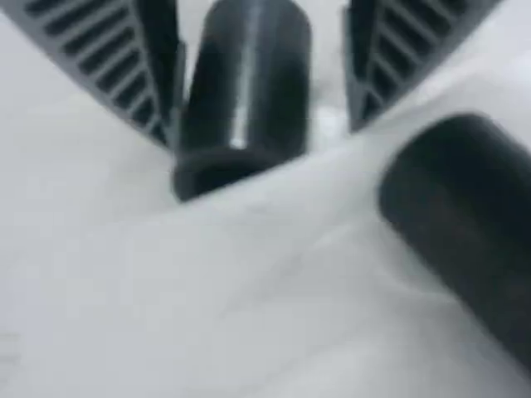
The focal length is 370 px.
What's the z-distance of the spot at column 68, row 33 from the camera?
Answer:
6.5 cm
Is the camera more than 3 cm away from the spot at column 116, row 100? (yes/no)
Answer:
Yes
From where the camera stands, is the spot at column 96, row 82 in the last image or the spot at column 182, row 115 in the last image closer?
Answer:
The spot at column 96, row 82 in the last image
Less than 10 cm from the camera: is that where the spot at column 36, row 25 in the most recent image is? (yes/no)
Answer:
Yes
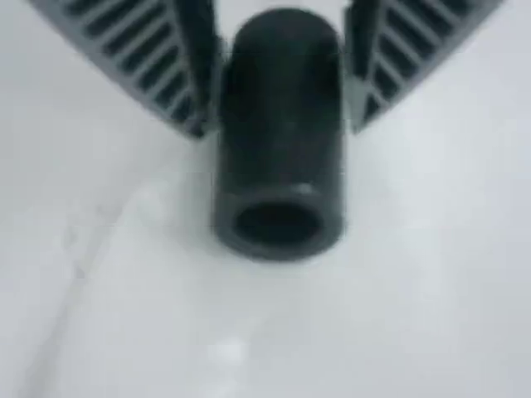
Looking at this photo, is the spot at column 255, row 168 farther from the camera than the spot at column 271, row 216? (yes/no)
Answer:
No
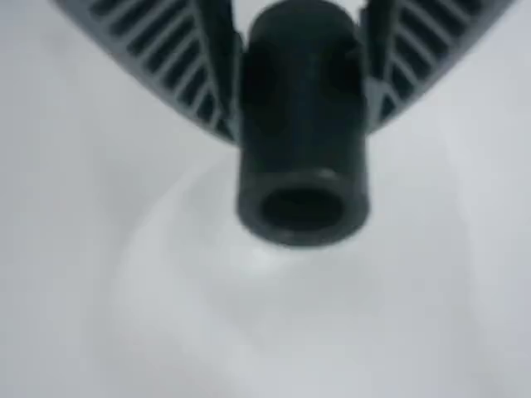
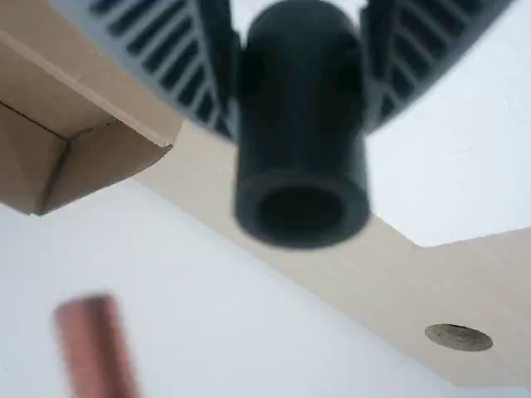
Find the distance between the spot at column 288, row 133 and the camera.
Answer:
10.4 cm
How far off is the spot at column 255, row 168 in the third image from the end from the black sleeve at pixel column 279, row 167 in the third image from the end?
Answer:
0.6 cm
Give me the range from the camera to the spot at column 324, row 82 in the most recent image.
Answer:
11.0 cm
